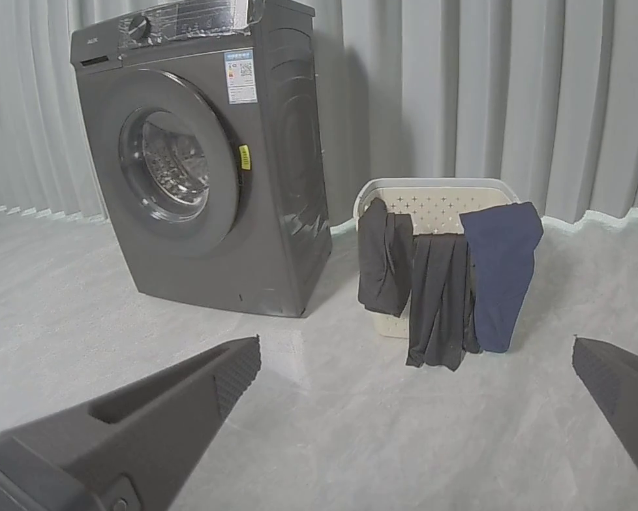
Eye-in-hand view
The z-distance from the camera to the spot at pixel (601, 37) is seventy-one centimetres.
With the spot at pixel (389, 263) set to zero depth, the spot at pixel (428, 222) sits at twenty-five centimetres.
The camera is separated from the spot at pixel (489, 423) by sixty-three centimetres.
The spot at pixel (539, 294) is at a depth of eighty-nine centimetres.
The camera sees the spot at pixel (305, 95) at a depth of ninety centimetres.
